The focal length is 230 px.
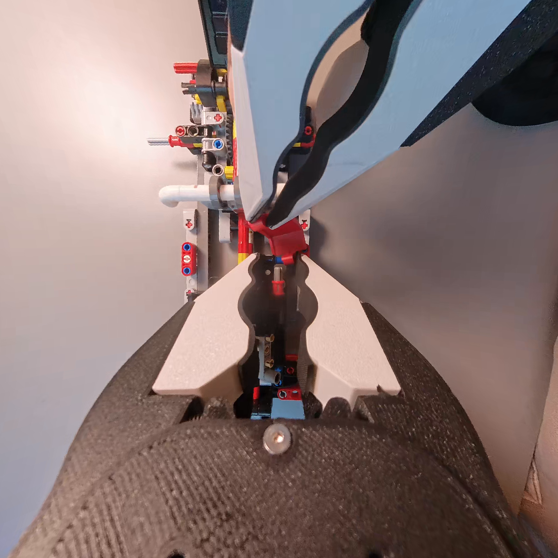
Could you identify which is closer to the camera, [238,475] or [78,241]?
[238,475]

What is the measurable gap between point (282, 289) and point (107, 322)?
0.147 meters

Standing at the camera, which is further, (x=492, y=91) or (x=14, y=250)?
(x=14, y=250)

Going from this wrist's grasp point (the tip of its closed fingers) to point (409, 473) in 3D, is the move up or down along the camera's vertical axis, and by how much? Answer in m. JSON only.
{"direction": "down", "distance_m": 0.052}

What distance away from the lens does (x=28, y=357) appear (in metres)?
0.189

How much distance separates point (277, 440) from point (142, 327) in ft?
0.559

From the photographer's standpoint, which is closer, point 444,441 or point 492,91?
point 444,441

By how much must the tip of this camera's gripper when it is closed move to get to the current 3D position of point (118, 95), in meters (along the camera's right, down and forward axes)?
(-0.121, -0.124, 0.023)

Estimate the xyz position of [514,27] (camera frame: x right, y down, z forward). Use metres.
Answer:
(0.061, -0.065, 0.060)

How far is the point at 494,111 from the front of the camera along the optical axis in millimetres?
161

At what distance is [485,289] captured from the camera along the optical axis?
0.173m

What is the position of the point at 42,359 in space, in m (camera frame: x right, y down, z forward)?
(-0.190, 0.065, 0.189)

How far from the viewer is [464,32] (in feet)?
0.199

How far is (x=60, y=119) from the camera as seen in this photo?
17.8 centimetres

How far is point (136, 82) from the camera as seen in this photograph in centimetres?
17.5

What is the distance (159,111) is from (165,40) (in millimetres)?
51

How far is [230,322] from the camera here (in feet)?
0.279

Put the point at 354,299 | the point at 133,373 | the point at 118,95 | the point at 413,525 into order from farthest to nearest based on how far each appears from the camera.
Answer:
the point at 118,95 > the point at 354,299 > the point at 133,373 > the point at 413,525

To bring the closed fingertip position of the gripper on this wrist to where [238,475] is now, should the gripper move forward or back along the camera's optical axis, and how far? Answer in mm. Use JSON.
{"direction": "back", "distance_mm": 108}

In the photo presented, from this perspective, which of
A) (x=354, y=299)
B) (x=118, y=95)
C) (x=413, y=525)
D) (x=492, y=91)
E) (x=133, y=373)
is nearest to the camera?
(x=413, y=525)

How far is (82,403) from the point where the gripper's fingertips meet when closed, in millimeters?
200

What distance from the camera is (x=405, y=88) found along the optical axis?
69 mm

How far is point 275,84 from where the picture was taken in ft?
0.214

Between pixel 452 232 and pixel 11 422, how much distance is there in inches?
14.91

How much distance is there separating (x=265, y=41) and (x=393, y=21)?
3.4 cm

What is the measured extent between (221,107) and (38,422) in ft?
0.914

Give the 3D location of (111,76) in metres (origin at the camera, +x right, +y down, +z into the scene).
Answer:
(-0.125, -0.152, 0.176)
